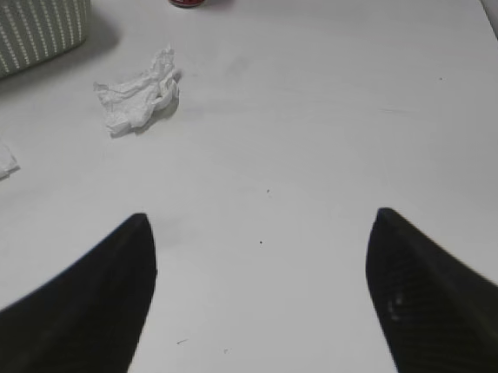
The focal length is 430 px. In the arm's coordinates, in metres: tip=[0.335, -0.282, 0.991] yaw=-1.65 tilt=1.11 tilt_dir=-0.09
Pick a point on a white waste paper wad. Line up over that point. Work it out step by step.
White waste paper wad: at (130, 101)
Spot straight below the gripper: below the image
Error right in the image ~ -0.127 m
Error up in the image ~ 0.271 m
Image right, in the arm's axes = (cos(yaw), sin(yaw)) = (cos(-1.65), sin(-1.65)) = (-0.079, -0.997)
Image up, in the arm's axes = (-sin(yaw), cos(yaw)) = (0.997, -0.079)
Move = error right * image right + error up * image up = -0.127 * (-0.079, -0.997) + 0.271 * (0.997, -0.079) = (0.280, 0.105) m
New position = tip + move = (0.335, -0.282) + (0.280, 0.105) = (0.615, -0.177) m
Distance to move = sqrt(0.280**2 + 0.105**2) = 0.299 m
Lined up before the move (within 0.02 m)? 0.299 >= 0.02, so no
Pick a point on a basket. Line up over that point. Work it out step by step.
Basket: at (39, 3)
Spot straight below the gripper: below the image
Error right in the image ~ -0.214 m
Error up in the image ~ 0.339 m
Image right, in the arm's axes = (cos(yaw), sin(yaw)) = (cos(-1.65), sin(-1.65)) = (-0.079, -0.997)
Image up, in the arm's axes = (-sin(yaw), cos(yaw)) = (0.997, -0.079)
Move = error right * image right + error up * image up = -0.214 * (-0.079, -0.997) + 0.339 * (0.997, -0.079) = (0.355, 0.187) m
New position = tip + move = (0.335, -0.282) + (0.355, 0.187) = (0.690, -0.095) m
Distance to move = sqrt(0.355**2 + 0.187**2) = 0.401 m
Lined up before the move (within 0.02 m)? 0.401 >= 0.02, so no
